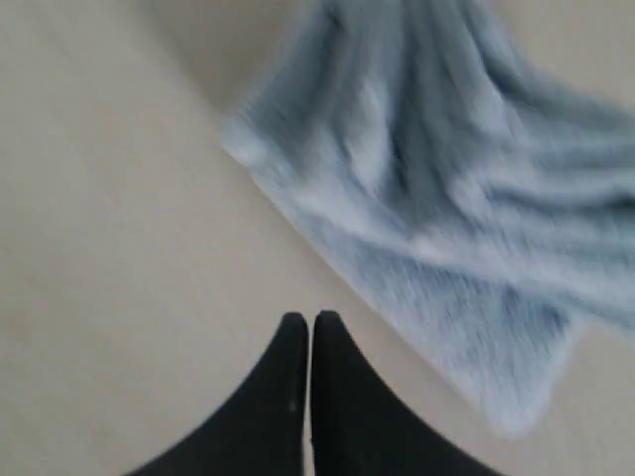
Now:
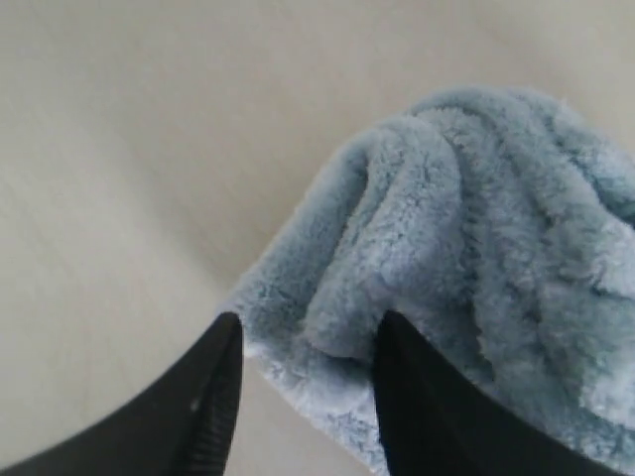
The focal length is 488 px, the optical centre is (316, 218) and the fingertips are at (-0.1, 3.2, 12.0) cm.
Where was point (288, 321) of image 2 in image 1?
[282, 131]
